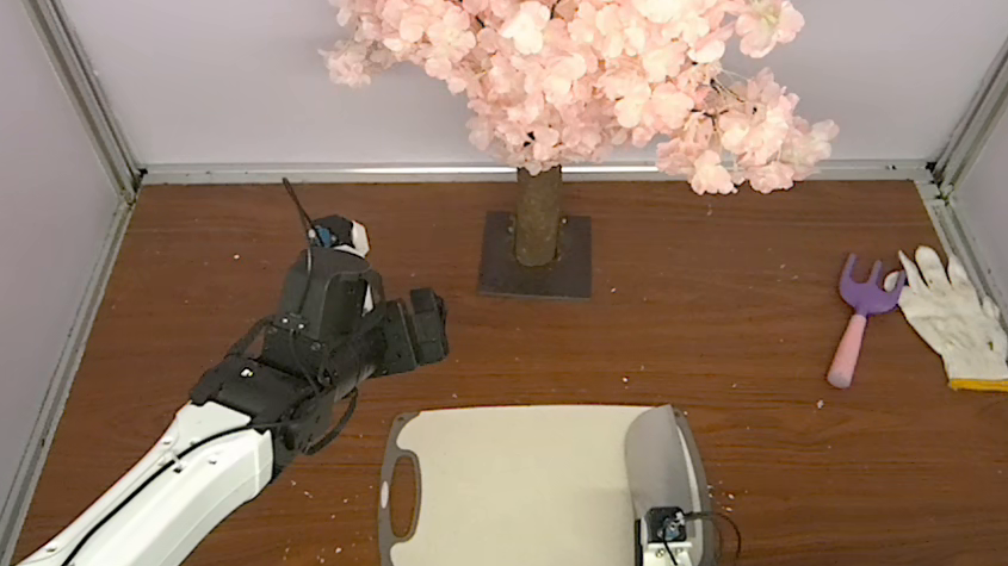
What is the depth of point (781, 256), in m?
1.133
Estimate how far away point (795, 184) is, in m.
0.772
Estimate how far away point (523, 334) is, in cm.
106.9
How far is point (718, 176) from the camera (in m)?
0.724
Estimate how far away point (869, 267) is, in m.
1.105
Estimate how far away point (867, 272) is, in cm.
109.7
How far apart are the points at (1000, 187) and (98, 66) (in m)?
1.241
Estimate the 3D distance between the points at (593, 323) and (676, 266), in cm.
14.6
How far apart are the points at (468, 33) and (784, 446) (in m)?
0.577
